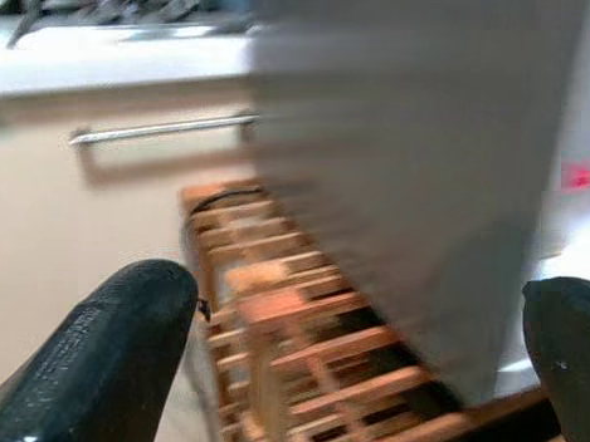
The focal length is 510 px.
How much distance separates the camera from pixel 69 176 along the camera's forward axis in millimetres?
571

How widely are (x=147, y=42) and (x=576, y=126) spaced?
1.573 ft

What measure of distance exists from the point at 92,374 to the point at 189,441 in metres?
0.835

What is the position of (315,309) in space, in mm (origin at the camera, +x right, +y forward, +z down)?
(16, 398, 70)

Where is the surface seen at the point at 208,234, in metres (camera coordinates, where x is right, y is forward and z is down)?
(-0.089, 0.531, 0.014)

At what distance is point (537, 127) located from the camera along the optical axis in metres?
0.221

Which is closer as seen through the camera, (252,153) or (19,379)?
(19,379)

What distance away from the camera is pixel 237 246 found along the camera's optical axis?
49.4 cm

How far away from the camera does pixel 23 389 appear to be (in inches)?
2.33

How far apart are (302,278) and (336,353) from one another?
8.5 centimetres

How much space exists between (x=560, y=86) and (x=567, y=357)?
0.163m

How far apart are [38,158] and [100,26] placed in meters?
0.166

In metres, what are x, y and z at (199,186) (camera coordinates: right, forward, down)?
(-0.115, 0.628, -0.042)

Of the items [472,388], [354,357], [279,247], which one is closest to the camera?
[472,388]

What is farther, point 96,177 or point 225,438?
point 225,438

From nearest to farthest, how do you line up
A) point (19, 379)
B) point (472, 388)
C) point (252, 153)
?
point (19, 379)
point (472, 388)
point (252, 153)

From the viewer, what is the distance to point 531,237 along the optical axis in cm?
24.0

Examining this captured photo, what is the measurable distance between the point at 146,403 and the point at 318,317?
1.087 ft

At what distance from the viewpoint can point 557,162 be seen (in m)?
0.224

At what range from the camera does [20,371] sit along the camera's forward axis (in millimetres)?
63

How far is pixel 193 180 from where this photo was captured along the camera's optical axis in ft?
2.058

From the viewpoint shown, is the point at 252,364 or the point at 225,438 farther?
the point at 225,438

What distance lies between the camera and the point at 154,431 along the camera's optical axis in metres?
0.084
